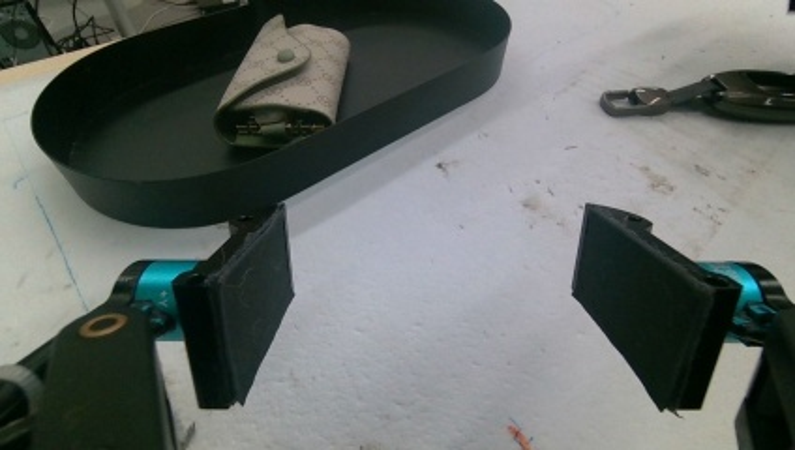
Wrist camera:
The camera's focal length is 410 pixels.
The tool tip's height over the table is 2.2 inches.
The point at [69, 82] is 1.1 inches above the table.
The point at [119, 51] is 1.2 inches above the table.
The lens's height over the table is 5.7 inches.
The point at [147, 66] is 0.7 inches above the table.
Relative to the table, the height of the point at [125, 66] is 0.9 inches.
